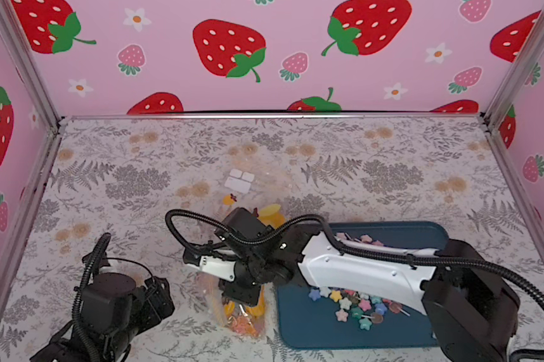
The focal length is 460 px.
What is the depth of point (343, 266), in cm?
58.6
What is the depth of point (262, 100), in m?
1.261
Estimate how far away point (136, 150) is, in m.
1.181
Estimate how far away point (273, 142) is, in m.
1.197
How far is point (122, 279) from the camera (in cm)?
64.2
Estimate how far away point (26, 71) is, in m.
1.114
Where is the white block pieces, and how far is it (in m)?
(237, 180), 1.067 m
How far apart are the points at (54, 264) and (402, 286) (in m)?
0.742
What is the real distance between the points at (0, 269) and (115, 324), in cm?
54.6
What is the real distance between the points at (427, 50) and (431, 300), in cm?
80.9
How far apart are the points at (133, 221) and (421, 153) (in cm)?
72.7
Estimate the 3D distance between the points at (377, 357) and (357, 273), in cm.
37.9
